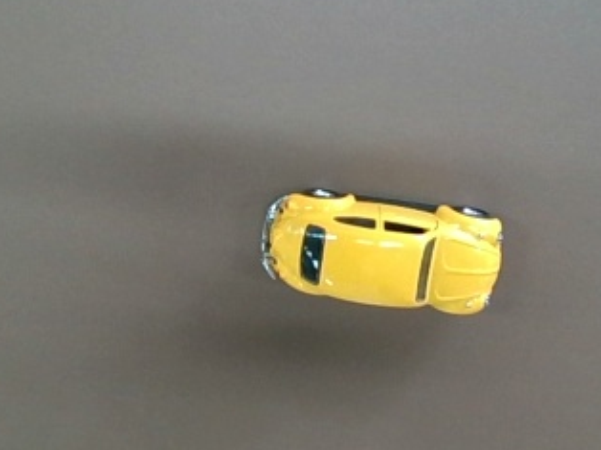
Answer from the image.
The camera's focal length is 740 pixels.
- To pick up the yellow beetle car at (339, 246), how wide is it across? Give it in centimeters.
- 4.7 centimeters
